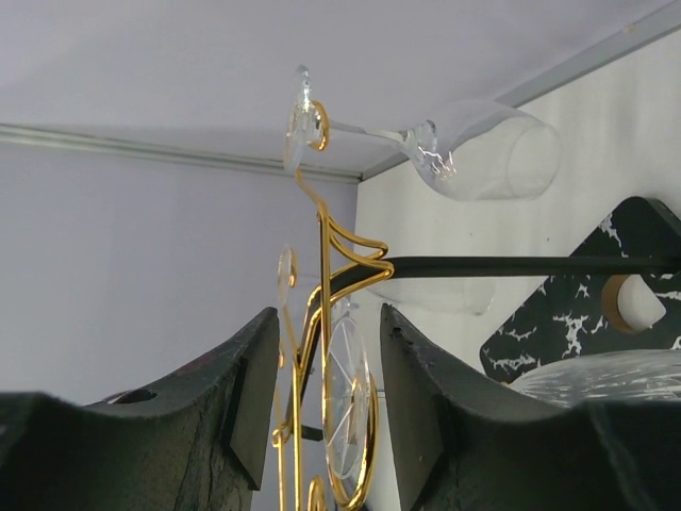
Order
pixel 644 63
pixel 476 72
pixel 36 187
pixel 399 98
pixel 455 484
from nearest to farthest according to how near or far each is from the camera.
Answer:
pixel 455 484 → pixel 644 63 → pixel 476 72 → pixel 399 98 → pixel 36 187

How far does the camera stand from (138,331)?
985 mm

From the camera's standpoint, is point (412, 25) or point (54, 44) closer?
point (412, 25)

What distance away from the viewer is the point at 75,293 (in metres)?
0.945

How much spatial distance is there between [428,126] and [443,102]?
1.126 feet

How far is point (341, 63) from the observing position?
1.689ft

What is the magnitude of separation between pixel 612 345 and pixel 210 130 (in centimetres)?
76.7

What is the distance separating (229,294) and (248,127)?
43.4 centimetres

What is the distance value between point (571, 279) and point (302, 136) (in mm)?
283

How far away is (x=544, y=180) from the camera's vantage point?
31.5 centimetres

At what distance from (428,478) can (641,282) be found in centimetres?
34.7

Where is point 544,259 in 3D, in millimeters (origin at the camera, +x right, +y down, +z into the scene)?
(133, 0, 270)

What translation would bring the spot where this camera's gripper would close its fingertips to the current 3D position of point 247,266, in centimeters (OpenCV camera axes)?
(-23.1, -0.1, 90.5)

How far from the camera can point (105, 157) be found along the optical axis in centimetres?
95.5

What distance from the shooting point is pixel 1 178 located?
900mm

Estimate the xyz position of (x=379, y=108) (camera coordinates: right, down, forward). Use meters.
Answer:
(0.060, -0.234, 0.646)

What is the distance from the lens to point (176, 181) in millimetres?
999

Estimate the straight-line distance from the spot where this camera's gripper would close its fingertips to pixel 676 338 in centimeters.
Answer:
28.7

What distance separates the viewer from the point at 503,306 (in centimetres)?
50.3

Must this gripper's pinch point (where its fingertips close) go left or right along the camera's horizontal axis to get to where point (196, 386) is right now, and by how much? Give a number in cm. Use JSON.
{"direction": "left", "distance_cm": 2.4}

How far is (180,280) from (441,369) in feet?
3.303

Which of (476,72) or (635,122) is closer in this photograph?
(635,122)

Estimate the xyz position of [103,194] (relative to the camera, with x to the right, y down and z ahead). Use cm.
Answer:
(-54.7, -15.0, 95.6)

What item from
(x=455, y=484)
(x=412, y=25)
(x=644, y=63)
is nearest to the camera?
(x=455, y=484)

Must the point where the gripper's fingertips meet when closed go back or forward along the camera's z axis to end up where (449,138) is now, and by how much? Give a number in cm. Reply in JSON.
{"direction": "forward", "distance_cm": 14.8}

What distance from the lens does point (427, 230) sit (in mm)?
705
